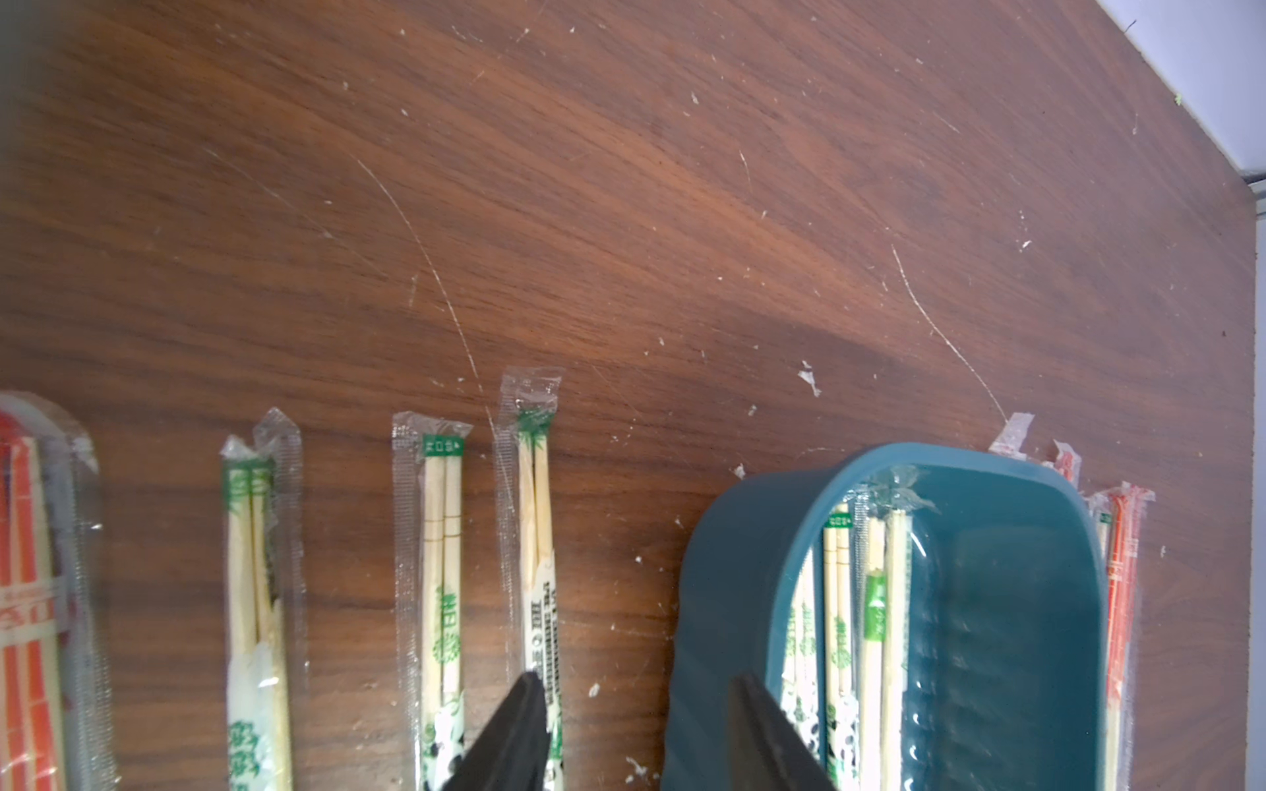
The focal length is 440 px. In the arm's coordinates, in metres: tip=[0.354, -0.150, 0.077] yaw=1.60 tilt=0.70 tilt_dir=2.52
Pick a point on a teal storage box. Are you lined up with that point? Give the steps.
Teal storage box: pixel (1009, 583)
Going straight down, the gripper lands at: (554, 600)
Error right in the image ≈ 0.198 m
Error up in the image ≈ -0.009 m (measured in the arm's xy plane; from this camera angle, the point appears above the landing spot)
Image right, in the arm's axes = (cos(yaw), sin(yaw)) = (cos(1.60), sin(1.60)) = (-0.029, 1.000)
Image up, in the arm's axes = (-sin(yaw), cos(yaw)) = (-1.000, -0.029)
Move = error right × image right + error up × image up = 0.198 × (-0.029, 1.000) + (-0.009) × (-1.000, -0.029) = (0.003, 0.198) m
Goal = tip + move = (0.354, -0.150) + (0.003, 0.198) = (0.357, 0.048) m
Distance to move = √(0.003² + 0.198²) = 0.198 m
Lined up (within 0.02 m)? 0.198 ≥ 0.02, so no
